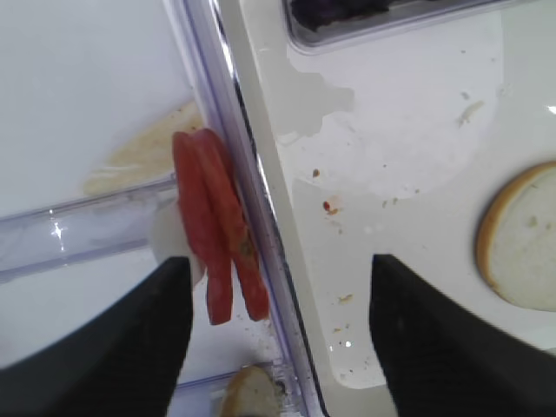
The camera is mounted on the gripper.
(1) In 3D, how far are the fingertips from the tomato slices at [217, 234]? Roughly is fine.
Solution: The distance from the fingertips to the tomato slices at [217, 234] is 0.07 m.
